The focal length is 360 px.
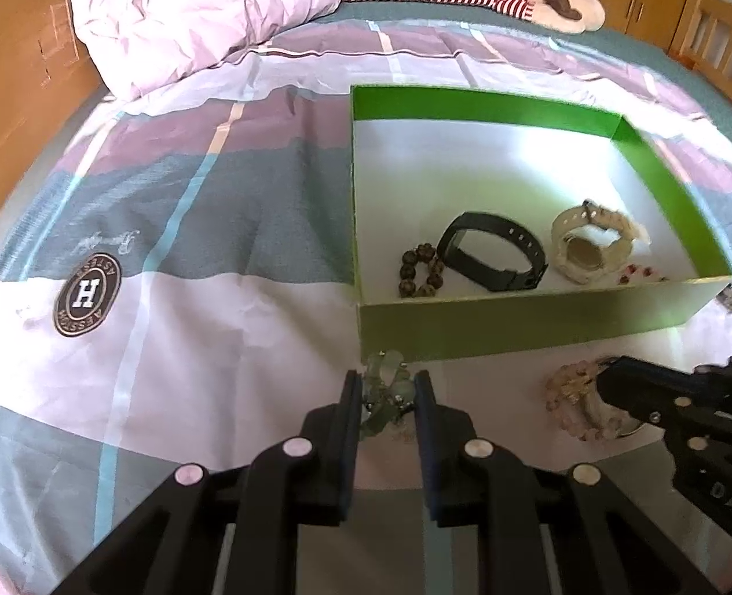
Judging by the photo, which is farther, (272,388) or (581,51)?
(581,51)

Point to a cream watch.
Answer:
[589, 245]

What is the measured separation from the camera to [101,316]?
0.23m

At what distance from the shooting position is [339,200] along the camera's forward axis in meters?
0.28

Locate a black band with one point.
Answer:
(493, 258)

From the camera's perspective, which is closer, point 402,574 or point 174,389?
point 402,574

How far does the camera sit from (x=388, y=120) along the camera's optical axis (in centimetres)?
28.0

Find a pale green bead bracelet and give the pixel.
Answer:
[386, 390]

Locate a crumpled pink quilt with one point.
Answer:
[193, 3]

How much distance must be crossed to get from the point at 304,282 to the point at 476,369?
0.12 m

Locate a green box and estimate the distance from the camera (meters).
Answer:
(531, 322), 0.174 meters

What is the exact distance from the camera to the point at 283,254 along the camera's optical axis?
25.1 cm

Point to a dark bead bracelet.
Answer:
(418, 270)

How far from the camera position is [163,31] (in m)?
0.39

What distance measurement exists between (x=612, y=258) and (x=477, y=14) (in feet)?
2.73

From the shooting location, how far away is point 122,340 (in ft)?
0.70

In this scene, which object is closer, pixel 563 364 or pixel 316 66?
pixel 563 364

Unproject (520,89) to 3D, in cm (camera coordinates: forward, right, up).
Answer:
(40.7, 21.5, 29.5)

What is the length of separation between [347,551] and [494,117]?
34.3cm

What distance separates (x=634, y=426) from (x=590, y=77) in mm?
605

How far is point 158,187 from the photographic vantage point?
29.8 centimetres

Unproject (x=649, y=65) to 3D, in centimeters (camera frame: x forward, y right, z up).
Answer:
(64.1, 85.0, 70.7)

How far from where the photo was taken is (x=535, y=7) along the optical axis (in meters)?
0.64
